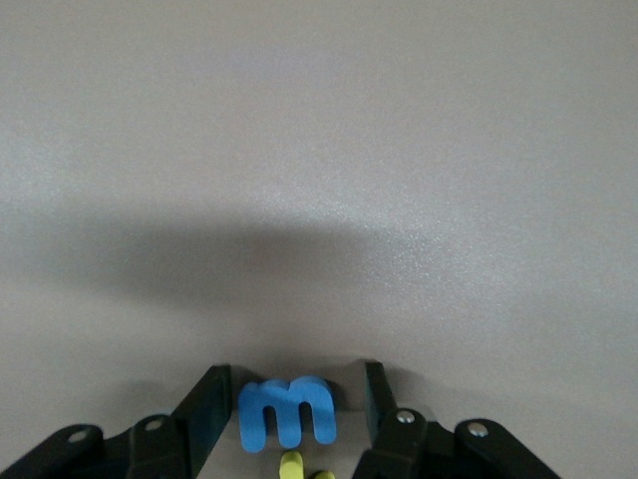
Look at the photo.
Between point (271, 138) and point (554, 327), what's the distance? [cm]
13.6
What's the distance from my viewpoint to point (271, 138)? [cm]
15.3
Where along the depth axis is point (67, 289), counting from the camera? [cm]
14.9
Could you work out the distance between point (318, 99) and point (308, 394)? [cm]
11.4
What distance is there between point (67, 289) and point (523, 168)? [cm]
18.7
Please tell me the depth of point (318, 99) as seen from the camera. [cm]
15.3
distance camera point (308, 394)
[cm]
14.3
